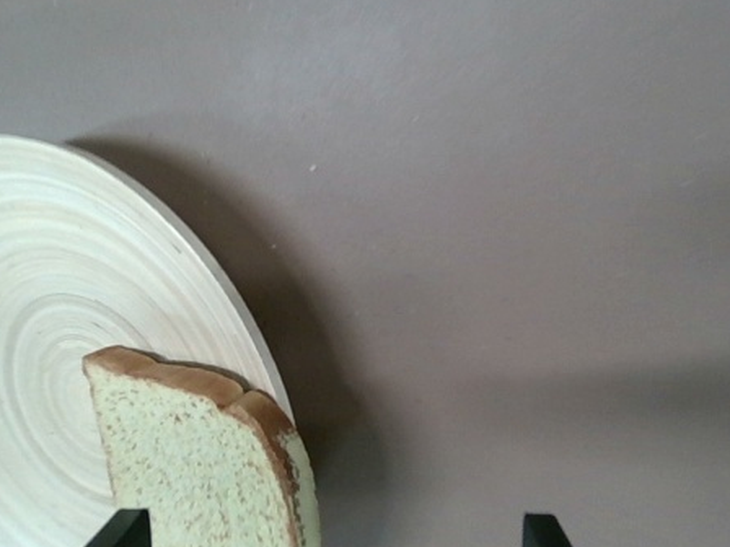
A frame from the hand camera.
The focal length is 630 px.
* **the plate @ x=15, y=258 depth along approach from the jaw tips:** 182 millimeters
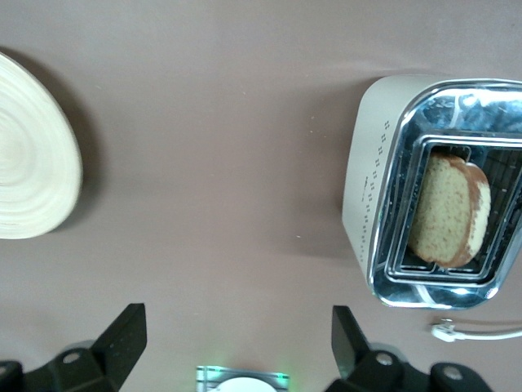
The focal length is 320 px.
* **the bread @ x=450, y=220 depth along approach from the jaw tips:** 134 millimeters
